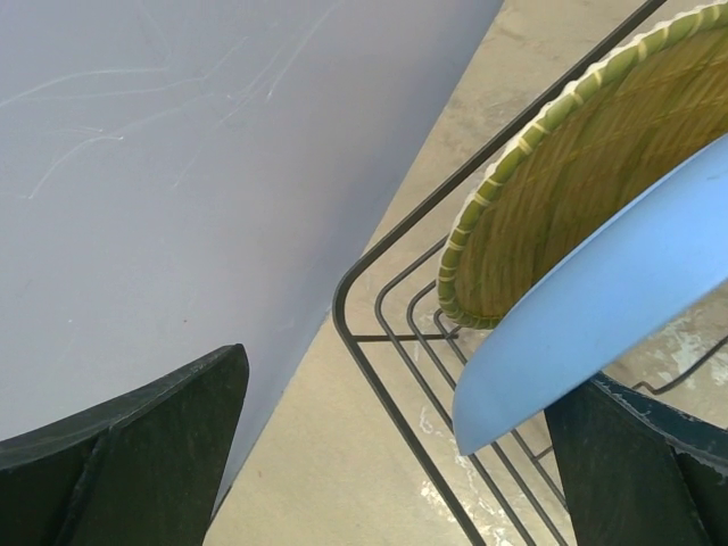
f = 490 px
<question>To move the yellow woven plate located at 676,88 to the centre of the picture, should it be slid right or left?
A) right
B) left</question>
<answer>B)</answer>
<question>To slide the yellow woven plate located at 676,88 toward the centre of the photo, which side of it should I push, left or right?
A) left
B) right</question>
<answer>B)</answer>
